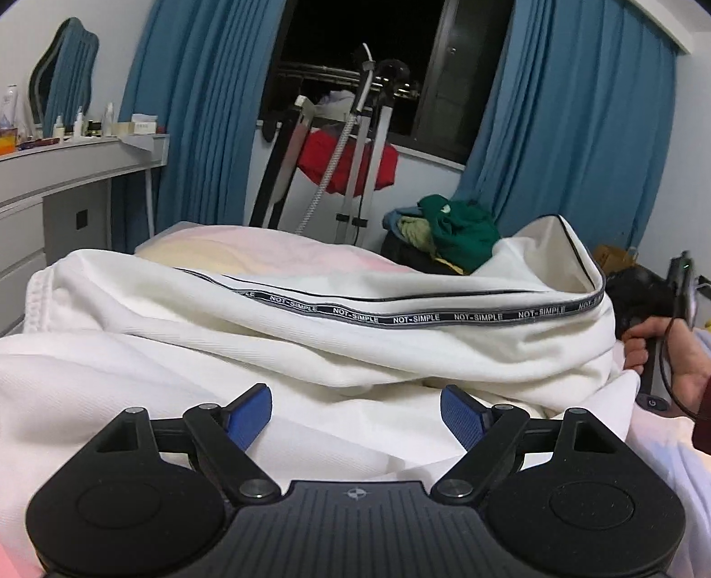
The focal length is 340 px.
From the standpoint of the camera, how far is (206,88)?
144.6 cm

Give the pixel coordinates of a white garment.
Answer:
(282, 356)

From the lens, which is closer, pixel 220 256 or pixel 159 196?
pixel 220 256

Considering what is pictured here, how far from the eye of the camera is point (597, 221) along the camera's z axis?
1669 millimetres

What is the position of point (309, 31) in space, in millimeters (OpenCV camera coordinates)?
(-272, -1567, 1606)

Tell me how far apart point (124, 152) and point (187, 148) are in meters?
0.451

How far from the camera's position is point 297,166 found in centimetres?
128.9

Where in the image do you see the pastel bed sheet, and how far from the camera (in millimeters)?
(263, 247), 484 millimeters

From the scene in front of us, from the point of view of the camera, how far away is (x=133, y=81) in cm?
133.3

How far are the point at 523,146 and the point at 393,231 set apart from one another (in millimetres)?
847

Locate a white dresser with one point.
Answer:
(60, 183)

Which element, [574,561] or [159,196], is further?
[159,196]

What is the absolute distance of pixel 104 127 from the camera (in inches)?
45.61

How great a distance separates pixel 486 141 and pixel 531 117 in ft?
1.039

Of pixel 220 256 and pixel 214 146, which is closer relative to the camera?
pixel 220 256

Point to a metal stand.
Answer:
(363, 165)

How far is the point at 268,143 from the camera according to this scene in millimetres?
1638

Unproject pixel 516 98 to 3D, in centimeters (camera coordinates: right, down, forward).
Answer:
(82.7, -99.6, 140.6)

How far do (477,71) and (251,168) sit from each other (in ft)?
4.665

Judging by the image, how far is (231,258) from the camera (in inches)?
16.82

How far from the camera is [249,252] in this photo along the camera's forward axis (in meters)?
0.457
